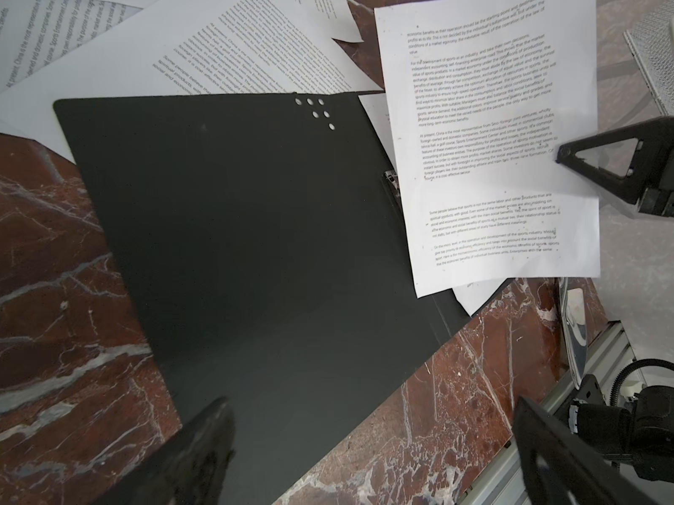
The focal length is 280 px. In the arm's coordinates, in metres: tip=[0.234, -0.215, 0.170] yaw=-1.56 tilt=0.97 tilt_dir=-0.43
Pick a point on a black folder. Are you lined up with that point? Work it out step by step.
Black folder: pixel (249, 216)
Where the gripper would land, going straight down: (261, 391)
Error right in the picture ≈ -0.029 m
Error up in the picture ≈ 0.132 m
Picture right, in the arm's axes = (cos(yaw), sin(yaw)) = (cos(-1.56), sin(-1.56)) = (0.011, -1.000)
Picture up, in the arm's axes = (-sin(yaw), cos(yaw)) = (1.000, 0.011)
Move = error right × picture right + error up × picture up = -0.029 × (0.011, -1.000) + 0.132 × (1.000, 0.011) = (0.132, 0.030) m
Goal = tip + move = (0.234, -0.215) + (0.132, 0.030) = (0.366, -0.185) m
Length of the move = √(0.132² + 0.030²) = 0.135 m
Lined up (within 0.02 m)? 0.135 ≥ 0.02, so no
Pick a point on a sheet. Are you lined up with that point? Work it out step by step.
Sheet: pixel (490, 67)
Where the gripper would land, going straight down: (261, 391)
Error right in the picture ≈ 0.166 m
Error up in the picture ≈ 0.295 m
Picture right, in the arm's axes = (cos(yaw), sin(yaw)) = (cos(-1.56), sin(-1.56)) = (0.011, -1.000)
Picture up, in the arm's axes = (-sin(yaw), cos(yaw)) = (1.000, 0.011)
Move = error right × picture right + error up × picture up = 0.166 × (0.011, -1.000) + 0.295 × (1.000, 0.011) = (0.297, -0.163) m
Goal = tip + move = (0.234, -0.215) + (0.297, -0.163) = (0.531, -0.378) m
Length of the move = √(0.297² + (-0.163)²) = 0.339 m
Lined up (within 0.02 m)? 0.339 ≥ 0.02, so no
